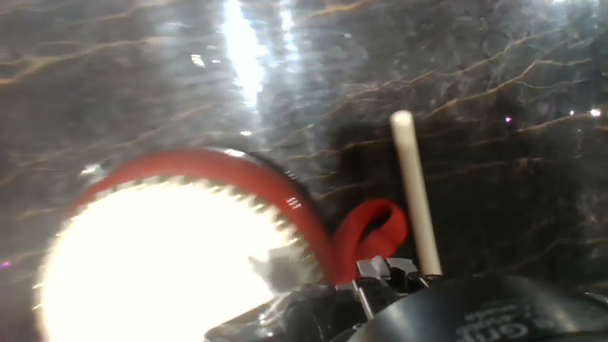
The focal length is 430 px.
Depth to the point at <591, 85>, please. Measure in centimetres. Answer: 33.2 centimetres
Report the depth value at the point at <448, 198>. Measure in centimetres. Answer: 34.8 centimetres
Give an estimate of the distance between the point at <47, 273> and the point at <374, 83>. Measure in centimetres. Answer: 24.6 centimetres
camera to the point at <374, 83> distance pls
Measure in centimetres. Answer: 32.7 centimetres
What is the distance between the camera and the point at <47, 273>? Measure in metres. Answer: 0.236 metres
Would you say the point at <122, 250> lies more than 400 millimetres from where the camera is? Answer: no
